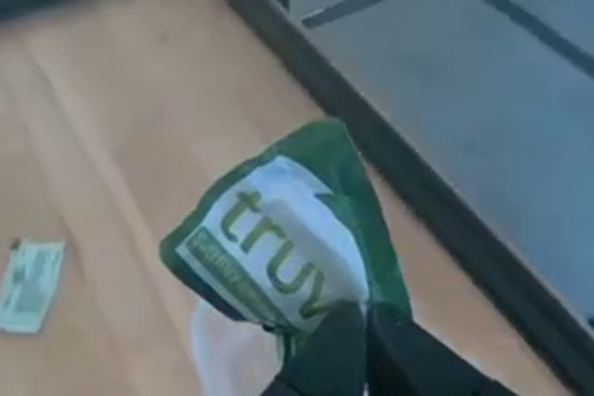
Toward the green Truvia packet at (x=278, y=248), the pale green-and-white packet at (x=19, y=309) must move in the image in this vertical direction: up.
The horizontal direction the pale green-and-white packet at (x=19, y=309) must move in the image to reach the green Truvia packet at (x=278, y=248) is right.
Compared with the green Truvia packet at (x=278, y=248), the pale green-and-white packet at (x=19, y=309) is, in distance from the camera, farther.
